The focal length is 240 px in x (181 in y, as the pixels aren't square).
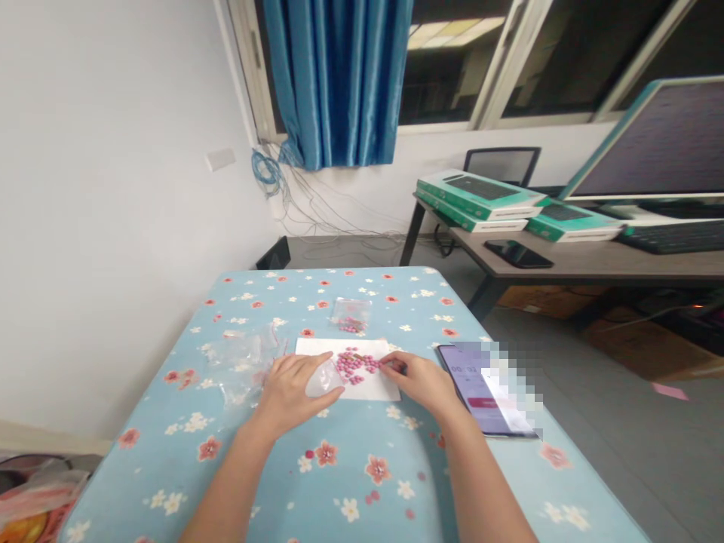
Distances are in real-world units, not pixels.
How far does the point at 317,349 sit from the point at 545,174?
2.184 m

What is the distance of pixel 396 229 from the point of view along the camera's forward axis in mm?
2307

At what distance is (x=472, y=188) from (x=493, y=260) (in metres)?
0.457

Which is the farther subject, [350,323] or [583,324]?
[583,324]

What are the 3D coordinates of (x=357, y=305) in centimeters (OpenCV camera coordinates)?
(-1.5, 10.0, 54.6)

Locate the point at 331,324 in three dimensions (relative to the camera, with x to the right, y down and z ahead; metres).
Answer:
(-0.066, 0.146, 0.492)

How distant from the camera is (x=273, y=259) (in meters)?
1.374

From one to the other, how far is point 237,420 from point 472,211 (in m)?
0.899

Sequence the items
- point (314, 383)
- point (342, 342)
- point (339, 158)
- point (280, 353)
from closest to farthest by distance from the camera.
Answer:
point (314, 383) < point (280, 353) < point (342, 342) < point (339, 158)

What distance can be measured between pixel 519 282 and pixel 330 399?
0.556 meters

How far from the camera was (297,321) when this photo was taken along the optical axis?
1.602 feet

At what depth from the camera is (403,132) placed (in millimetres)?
1737

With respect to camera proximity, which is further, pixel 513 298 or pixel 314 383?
pixel 513 298

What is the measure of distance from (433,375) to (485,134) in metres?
2.215

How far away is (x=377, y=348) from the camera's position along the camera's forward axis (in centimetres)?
45.0

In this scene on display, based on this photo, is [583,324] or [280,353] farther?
[583,324]

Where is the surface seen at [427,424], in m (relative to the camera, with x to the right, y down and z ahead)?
(0.084, 0.278, 0.352)

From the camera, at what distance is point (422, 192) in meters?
1.122

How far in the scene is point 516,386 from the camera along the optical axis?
406 millimetres

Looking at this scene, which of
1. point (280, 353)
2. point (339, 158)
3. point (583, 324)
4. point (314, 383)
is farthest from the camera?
point (339, 158)

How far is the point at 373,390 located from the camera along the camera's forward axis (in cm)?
38.0

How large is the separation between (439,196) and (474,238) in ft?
1.120

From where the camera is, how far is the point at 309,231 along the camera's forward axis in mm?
2198
